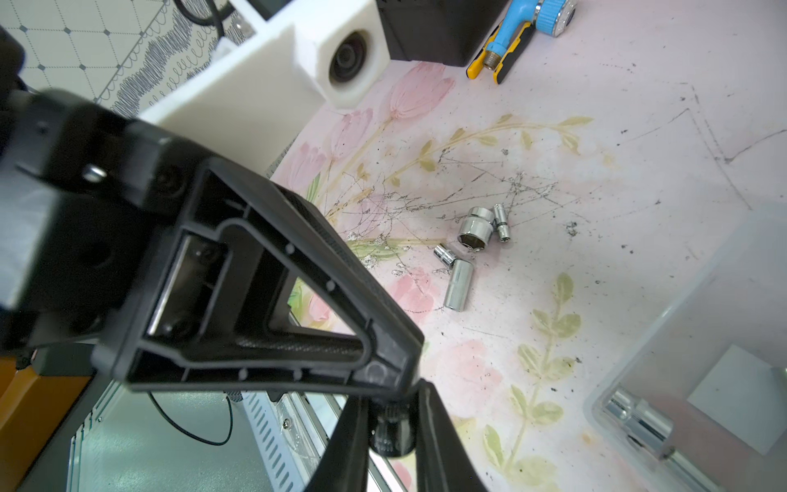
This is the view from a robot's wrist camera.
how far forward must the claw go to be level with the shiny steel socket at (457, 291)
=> Around 0.160m.
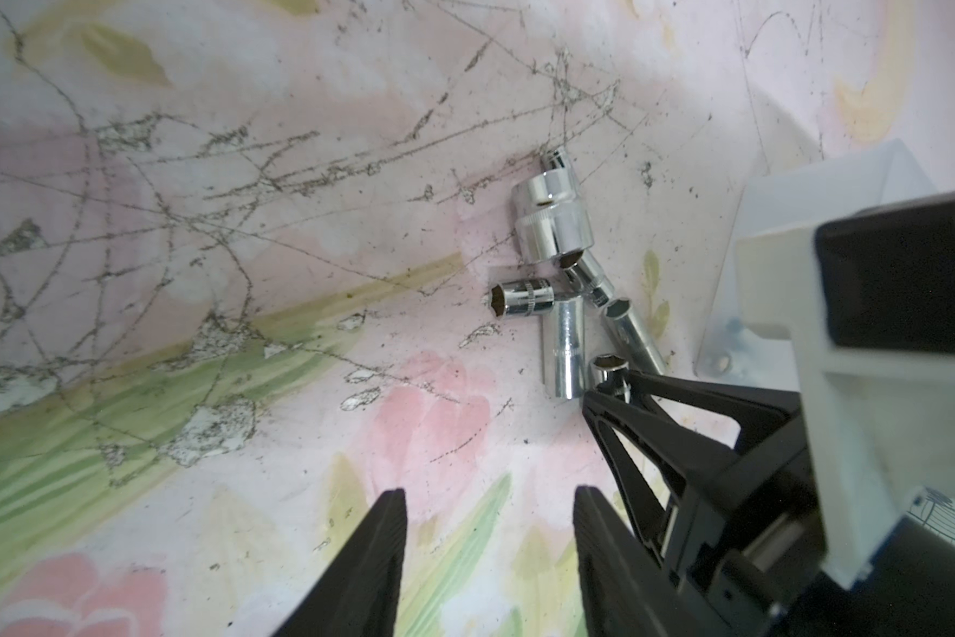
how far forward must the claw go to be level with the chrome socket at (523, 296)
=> Around 0.081m.
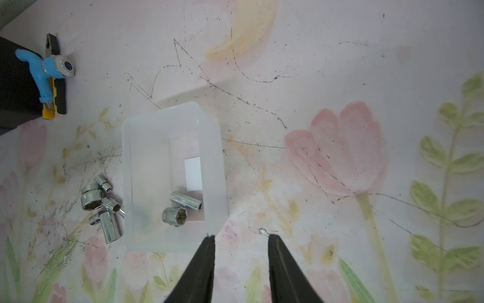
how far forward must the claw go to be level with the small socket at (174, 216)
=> Around 0.105m.
